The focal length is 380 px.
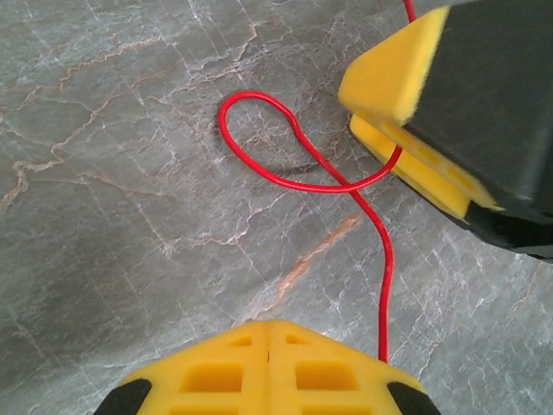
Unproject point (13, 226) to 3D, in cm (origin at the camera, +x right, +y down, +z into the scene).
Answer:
(-8.3, 0.6, 11.6)

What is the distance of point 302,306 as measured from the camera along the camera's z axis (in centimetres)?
16.2

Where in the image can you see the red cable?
[384,275]

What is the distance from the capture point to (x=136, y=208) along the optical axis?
13.3 cm

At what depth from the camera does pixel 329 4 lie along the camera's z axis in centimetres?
18.0

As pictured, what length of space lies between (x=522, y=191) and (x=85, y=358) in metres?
0.137

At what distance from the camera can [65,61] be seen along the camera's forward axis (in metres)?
0.125

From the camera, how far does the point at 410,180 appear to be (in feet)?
0.537

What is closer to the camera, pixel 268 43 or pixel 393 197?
pixel 268 43

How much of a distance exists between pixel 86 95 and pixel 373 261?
0.139 meters

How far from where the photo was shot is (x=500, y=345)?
219 millimetres

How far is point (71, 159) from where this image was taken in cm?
12.4

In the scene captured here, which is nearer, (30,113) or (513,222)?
(30,113)

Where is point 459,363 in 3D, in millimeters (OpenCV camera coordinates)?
(96, 82, 203)

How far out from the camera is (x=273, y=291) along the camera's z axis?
15.6 cm

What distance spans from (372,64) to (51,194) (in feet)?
0.370

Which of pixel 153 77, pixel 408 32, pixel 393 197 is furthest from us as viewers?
pixel 393 197

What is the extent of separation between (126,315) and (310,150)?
9.9cm
